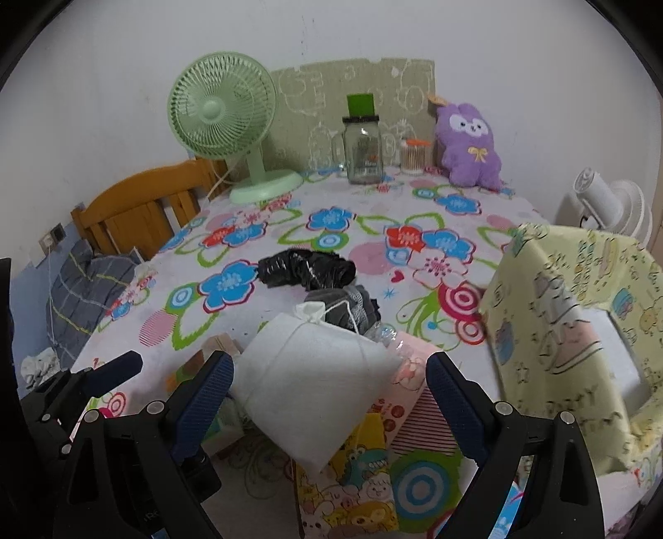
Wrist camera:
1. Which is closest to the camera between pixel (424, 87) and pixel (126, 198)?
Pixel (424, 87).
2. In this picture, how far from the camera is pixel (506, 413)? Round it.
6 cm.
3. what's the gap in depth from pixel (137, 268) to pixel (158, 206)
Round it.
9 cm.
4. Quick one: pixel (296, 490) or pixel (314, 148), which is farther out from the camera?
Pixel (314, 148).
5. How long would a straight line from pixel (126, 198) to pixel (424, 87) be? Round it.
99 cm.
